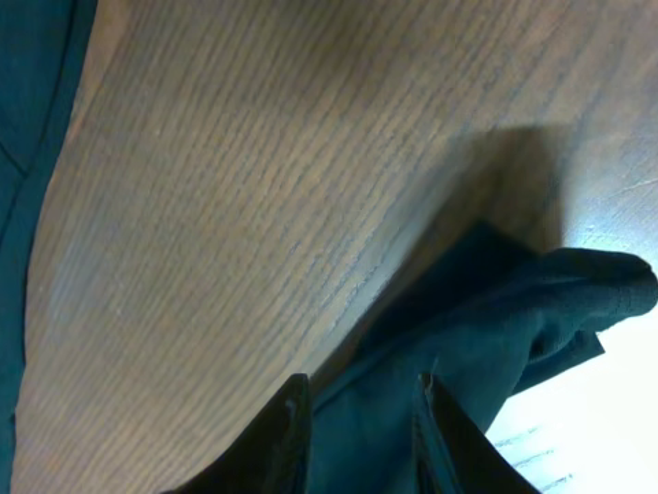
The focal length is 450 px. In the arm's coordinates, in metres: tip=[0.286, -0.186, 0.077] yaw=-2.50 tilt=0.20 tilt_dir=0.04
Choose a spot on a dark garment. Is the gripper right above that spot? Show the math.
Dark garment: at (6, 45)
Spot straight below the gripper: (401, 263)
Error right in the picture: about -0.158 m
Error up in the picture: about 0.083 m
Picture right, in the arm's axes = (cos(yaw), sin(yaw)) = (cos(-2.50), sin(-2.50)) = (-0.801, -0.598)
Picture up, in the arm's axes = (-sin(yaw), cos(yaw)) = (0.598, -0.801)
Move = error right * picture right + error up * picture up = -0.158 * (-0.801, -0.598) + 0.083 * (0.598, -0.801) = (0.176, 0.028) m
Target = tip + move = (0.286, -0.186) + (0.176, 0.028) = (0.462, -0.158) m
Length of the move = sqrt(0.176^2 + 0.028^2) = 0.178 m
Lined up (within 0.02 m)? 0.178 >= 0.02, so no
